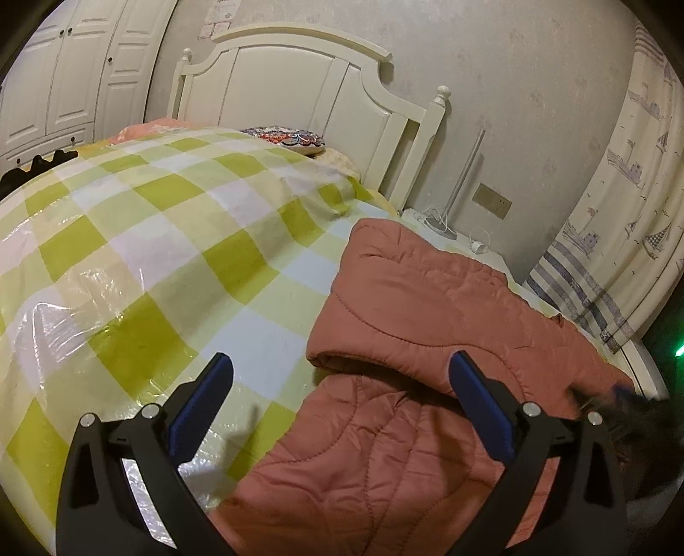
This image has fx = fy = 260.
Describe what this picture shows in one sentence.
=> A gripper's two dark jaws with blue pads reach toward a rust-red quilted item on a bed with a checkered cover and a white headboard, in a room with white cabinets and a patterned curtain.
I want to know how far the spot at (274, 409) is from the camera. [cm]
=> 14.5 cm, roughly.
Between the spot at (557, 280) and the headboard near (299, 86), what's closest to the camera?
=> The spot at (557, 280), by the look of it.
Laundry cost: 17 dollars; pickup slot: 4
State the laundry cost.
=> The laundry cost is 17 dollars.
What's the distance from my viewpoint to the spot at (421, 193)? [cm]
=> It's roughly 108.2 cm from the lens.
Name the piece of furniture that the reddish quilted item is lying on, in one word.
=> Bed
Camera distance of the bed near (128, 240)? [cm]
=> Around 15.3 cm.
